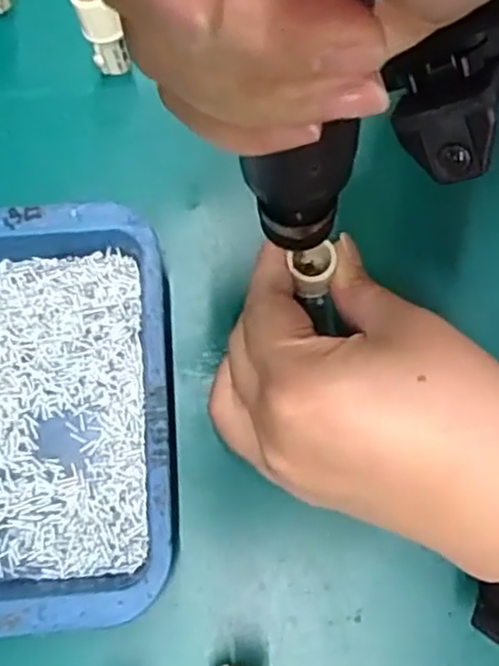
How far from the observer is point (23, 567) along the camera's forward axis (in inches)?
10.67

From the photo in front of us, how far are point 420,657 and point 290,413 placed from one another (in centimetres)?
12.2

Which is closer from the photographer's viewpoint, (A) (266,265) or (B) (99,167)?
(A) (266,265)

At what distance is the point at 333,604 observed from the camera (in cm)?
26.6

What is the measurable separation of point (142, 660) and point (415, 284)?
0.606 ft

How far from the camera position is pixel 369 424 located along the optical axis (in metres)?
0.21

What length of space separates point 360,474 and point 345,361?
36 mm

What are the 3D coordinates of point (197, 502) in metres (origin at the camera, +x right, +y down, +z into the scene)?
(-0.020, 0.068, 0.282)

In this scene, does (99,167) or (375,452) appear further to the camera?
(99,167)

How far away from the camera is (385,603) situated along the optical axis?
26.7cm

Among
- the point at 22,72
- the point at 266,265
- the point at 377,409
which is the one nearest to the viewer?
the point at 377,409

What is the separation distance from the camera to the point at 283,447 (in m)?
0.22

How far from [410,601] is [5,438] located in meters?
0.17

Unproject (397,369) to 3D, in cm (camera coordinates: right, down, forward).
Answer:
(4.7, 1.2, 21.6)

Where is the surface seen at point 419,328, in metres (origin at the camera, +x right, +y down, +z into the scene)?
(0.058, -0.001, 0.232)

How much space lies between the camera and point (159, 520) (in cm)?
25.6

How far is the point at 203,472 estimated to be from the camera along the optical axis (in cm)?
28.6

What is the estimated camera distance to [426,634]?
0.868 ft

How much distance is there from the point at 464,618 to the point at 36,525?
170mm

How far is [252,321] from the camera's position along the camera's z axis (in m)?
0.24

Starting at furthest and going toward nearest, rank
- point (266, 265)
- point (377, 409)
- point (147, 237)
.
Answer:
point (147, 237) → point (266, 265) → point (377, 409)
